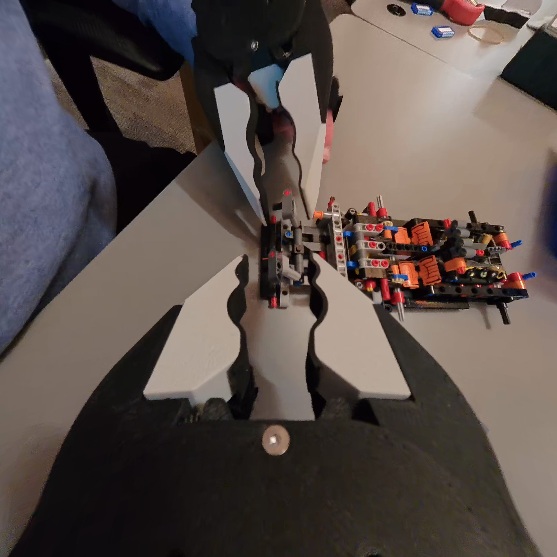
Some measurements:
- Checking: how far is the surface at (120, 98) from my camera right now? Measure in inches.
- 48 inches
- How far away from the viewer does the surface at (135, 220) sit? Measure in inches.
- 8 inches
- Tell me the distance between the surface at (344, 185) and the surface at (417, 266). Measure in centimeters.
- 11 centimeters
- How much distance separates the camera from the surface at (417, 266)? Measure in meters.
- 0.21 meters
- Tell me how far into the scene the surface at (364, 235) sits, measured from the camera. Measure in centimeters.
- 20 centimeters
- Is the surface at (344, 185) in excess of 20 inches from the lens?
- no
